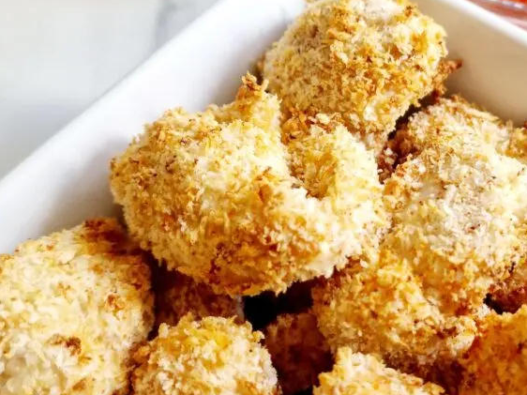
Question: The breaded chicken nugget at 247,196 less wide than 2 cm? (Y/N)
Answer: N

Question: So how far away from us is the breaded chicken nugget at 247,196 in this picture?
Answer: 27 cm

